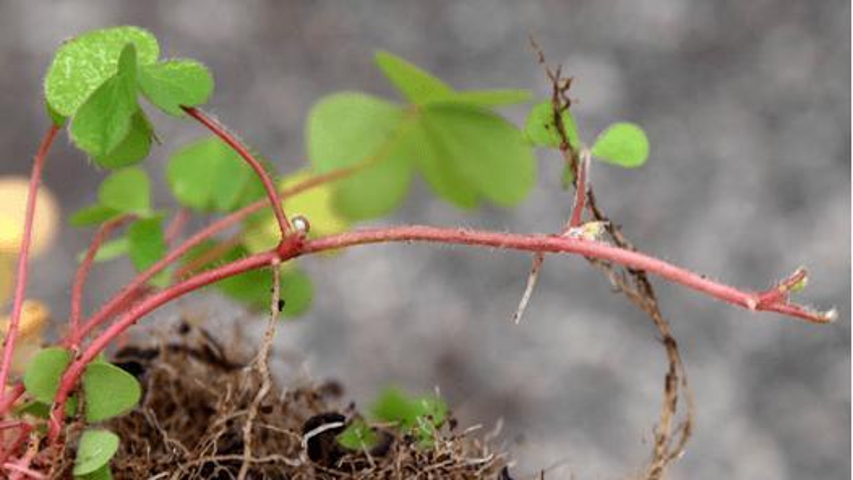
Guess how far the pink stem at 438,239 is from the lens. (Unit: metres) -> 0.159 metres
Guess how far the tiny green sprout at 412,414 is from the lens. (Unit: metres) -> 0.198 metres
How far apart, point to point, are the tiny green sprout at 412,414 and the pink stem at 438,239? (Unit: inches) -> 1.7 inches
